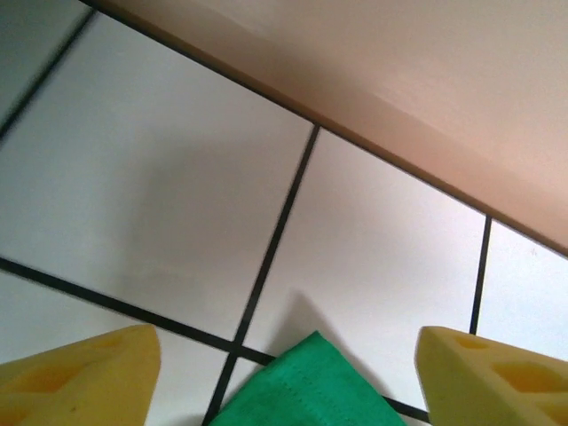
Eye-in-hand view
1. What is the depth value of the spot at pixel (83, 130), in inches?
4.9 inches
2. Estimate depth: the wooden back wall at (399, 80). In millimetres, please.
132 millimetres
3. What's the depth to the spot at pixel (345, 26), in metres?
0.120 metres
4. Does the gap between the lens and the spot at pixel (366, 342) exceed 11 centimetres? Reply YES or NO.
YES
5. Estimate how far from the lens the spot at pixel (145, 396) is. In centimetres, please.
8.7 centimetres
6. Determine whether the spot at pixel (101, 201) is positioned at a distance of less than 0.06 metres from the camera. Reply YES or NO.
NO
